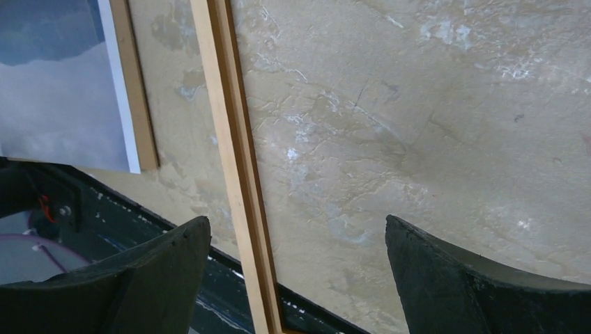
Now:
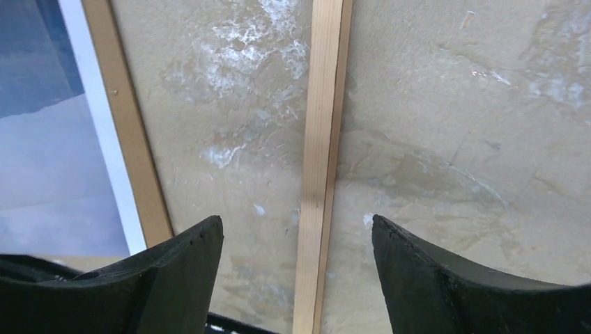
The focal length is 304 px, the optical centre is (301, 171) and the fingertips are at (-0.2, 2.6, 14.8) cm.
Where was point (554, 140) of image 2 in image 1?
[446, 82]
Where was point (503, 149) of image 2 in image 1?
[401, 91]
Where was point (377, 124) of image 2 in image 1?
[296, 66]
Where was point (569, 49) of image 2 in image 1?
out of view
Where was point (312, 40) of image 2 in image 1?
out of view
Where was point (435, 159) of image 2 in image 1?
[343, 99]
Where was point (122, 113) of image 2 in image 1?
[126, 56]
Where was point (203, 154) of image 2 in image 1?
[177, 91]
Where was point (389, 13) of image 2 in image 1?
out of view
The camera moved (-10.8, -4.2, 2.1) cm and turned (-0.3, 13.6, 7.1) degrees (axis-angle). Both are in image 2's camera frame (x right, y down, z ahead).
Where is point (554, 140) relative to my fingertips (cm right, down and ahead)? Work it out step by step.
Same point in image 1: (446, 82)
Lens distortion: small
Corrected for the turn = (446, 82) rotated by (0.3, -13.6, -7.1) degrees = (354, 75)
Parallax in x = 354 − 554 = -200 px
Pixels from centre = 354 − 301 = 53 px
Depth = (focal length × move right − pixels from centre × move ahead) / parallax = (304 × (-10.8) − 53 × 2.1) / (-200) = (-3283.2 − 111.3) / (-200) = -3394.5 / (-200) = 17.0 cm
Right of the camera ≈ 14.4 cm
Down from the camera ≈ -1.8 cm
From the fingertips = (right, down, depth) − fingertips = (14.4, -1.8, 17.0) − (-0.2, 2.6, 14.8) = (14.6, -4.4, 2.2) cm
Is that point where the fingertips would close? no
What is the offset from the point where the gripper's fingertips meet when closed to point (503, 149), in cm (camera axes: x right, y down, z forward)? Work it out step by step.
Same point in image 1: (401, 91)
Lens distortion: small
Corrected for the turn = (401, 91) rotated by (0.3, -13.6, -7.1) degrees = (316, 86)
Parallax in x = 316 − 503 = -187 px
Pixels from centre = 316 − 301 = 15 px
Depth = (focal length × move right − pixels from centre × move ahead) / parallax = (304 × (-10.8) − 15 × 2.1) / (-187) = (-3283.2 − 31.5) / (-187) = -3314.7 / (-187) = 17.7 cm
Right of the camera ≈ 12.0 cm
Down from the camera ≈ -1.3 cm
From the fingertips = (right, down, depth) − fingertips = (12.0, -1.3, 17.7) − (-0.2, 2.6, 14.8) = (12.2, -3.9, 2.9) cm
Is that point where the fingertips would close? no
